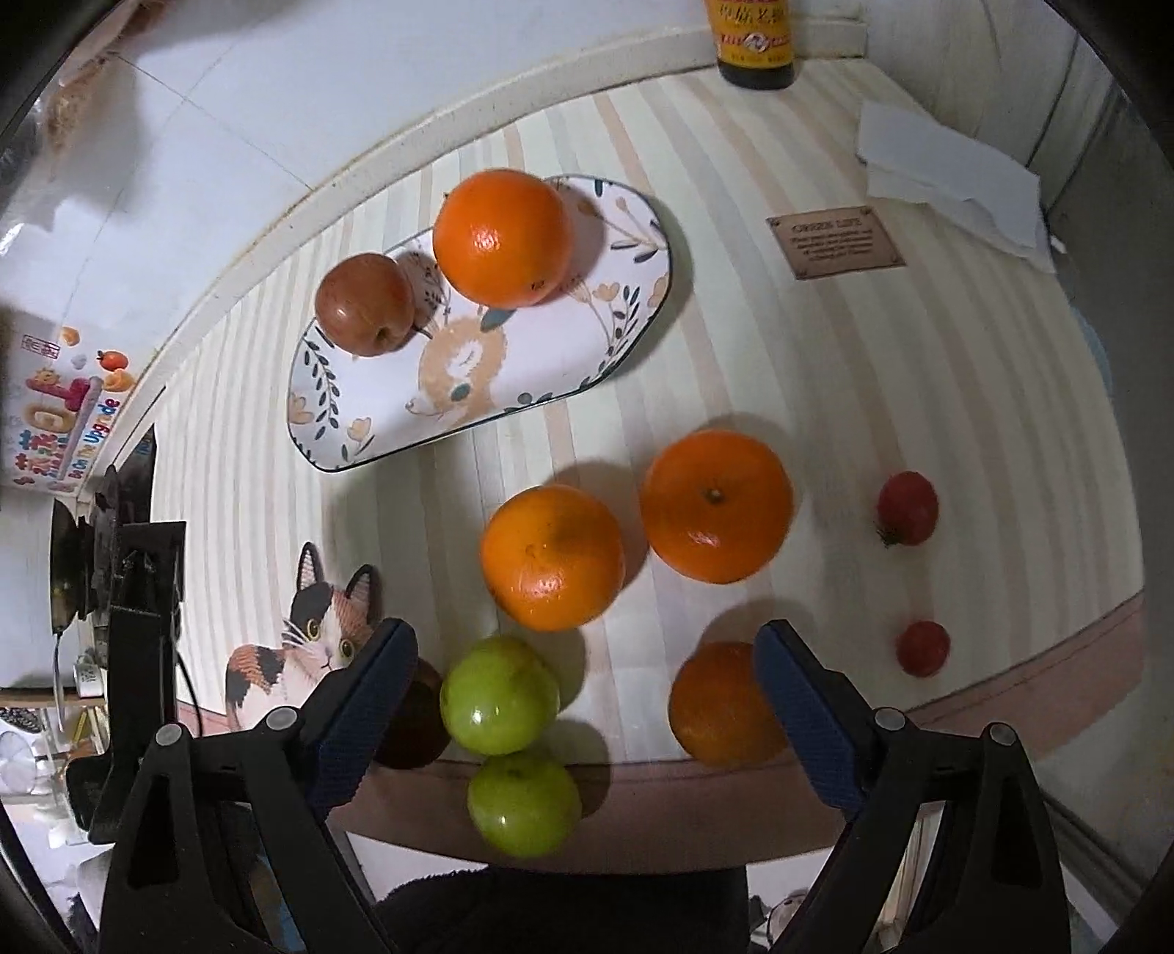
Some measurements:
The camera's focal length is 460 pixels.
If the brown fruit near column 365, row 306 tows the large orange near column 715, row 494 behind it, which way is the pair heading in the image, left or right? Left
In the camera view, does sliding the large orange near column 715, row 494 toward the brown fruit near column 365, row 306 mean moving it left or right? Left
